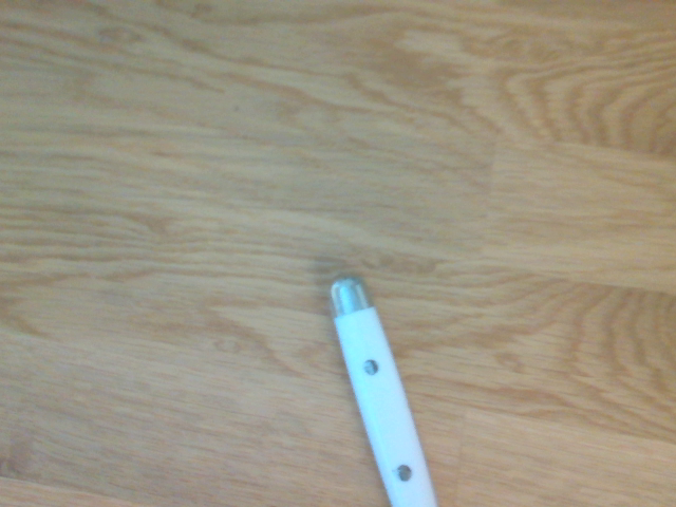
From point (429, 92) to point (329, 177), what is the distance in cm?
5.1

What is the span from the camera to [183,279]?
23.7 centimetres

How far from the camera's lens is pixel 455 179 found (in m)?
0.24

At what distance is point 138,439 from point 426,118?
6.21 inches

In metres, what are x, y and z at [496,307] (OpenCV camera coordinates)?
(0.057, 0.022, 0.232)

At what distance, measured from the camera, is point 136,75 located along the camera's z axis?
0.25 meters

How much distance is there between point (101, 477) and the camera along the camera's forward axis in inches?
8.95

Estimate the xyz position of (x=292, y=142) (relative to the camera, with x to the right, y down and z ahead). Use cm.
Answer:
(-1.8, -4.0, 24.5)

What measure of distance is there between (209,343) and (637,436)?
15.4 cm

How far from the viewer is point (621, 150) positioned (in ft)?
0.79

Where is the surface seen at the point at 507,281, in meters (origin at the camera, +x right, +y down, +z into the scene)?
(0.061, 0.012, 0.234)

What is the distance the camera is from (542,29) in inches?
9.72

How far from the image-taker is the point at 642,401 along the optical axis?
22.6cm

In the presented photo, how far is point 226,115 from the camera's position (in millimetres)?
247

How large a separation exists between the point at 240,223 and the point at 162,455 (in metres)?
0.09

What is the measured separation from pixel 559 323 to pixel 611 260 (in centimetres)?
3.0

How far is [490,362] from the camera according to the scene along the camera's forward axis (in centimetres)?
22.9

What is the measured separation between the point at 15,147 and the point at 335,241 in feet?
0.42
